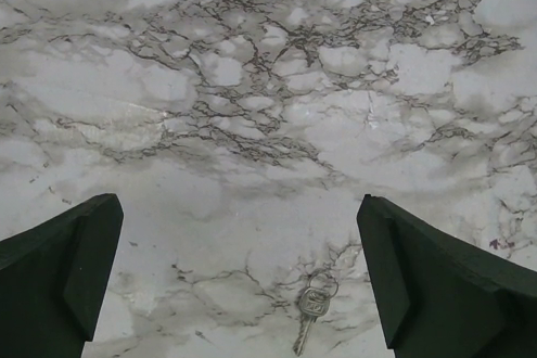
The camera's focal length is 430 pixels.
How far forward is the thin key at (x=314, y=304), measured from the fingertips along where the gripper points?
3.8 cm along the approach axis.
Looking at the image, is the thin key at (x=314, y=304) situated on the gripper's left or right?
Hmm, right.
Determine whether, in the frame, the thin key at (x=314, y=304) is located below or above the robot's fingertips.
The thin key at (x=314, y=304) appears below the robot's fingertips in the frame.
